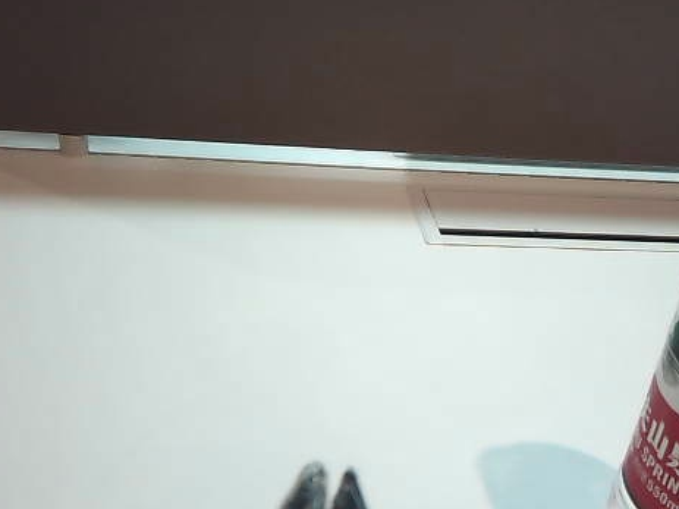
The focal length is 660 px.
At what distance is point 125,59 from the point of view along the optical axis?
1.907 feet

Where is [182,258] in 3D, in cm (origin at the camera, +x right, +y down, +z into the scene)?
(-10.9, 0.3, 47.8)

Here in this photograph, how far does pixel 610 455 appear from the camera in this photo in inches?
13.06

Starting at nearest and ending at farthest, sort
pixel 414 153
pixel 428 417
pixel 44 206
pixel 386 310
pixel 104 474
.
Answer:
pixel 104 474, pixel 428 417, pixel 386 310, pixel 44 206, pixel 414 153

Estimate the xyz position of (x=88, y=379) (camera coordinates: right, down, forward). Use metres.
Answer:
(-0.130, 0.065, 0.364)

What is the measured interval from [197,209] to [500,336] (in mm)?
268

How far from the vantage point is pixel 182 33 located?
0.570 meters

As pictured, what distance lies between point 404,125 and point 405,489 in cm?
39.1

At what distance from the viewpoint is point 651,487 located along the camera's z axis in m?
0.245

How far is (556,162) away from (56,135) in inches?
18.71

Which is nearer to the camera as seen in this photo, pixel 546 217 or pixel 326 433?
pixel 326 433

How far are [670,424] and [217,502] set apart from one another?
0.618 ft

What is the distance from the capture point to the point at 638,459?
0.253 metres

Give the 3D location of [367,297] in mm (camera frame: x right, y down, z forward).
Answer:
(19, 29, 448)

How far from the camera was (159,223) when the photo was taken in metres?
0.523

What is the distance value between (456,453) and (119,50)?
1.447 ft

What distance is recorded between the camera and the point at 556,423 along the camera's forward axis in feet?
1.147

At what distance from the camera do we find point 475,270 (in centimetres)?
48.7

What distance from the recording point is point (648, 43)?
1.923 feet

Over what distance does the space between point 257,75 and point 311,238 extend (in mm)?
172

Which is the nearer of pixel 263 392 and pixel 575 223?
pixel 263 392

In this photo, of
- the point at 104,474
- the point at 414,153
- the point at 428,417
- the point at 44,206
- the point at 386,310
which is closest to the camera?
the point at 104,474

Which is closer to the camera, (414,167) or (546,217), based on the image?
(546,217)
